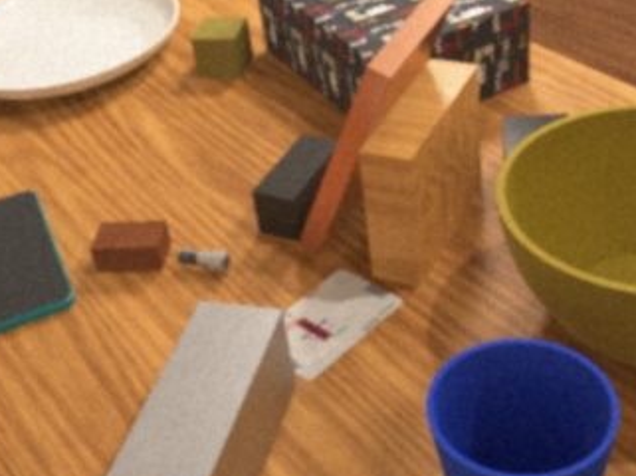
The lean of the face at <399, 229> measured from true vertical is 0°.
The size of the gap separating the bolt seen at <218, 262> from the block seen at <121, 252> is 1.1 cm.
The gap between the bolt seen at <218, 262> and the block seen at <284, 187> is 3.7 cm.
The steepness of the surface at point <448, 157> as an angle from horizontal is 90°.
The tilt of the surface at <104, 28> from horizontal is 0°.
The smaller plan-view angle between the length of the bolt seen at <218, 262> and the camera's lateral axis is 22°.
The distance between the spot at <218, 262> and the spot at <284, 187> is 6.8 cm.
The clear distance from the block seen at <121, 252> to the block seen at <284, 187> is 6.2 cm.
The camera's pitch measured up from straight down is 52°.
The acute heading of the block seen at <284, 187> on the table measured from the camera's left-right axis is 63°.
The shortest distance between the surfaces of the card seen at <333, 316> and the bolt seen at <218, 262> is 5.7 cm.
